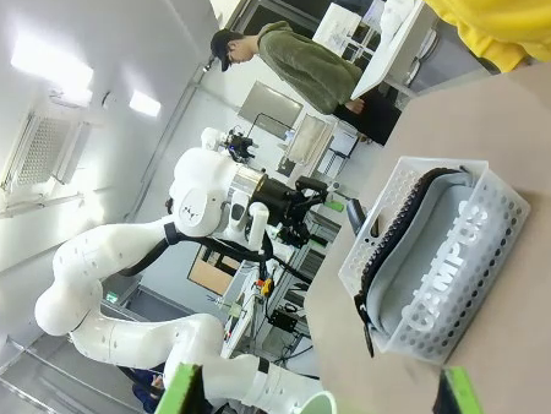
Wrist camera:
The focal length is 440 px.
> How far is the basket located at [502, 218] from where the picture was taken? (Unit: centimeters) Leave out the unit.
40.0
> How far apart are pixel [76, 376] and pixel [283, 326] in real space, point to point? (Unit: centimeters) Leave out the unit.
244.5
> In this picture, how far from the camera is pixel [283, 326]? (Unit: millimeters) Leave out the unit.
2363
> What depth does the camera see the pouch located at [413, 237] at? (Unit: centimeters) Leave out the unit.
44.7
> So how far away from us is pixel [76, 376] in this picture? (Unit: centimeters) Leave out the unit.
362.1
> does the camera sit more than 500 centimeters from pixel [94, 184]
no
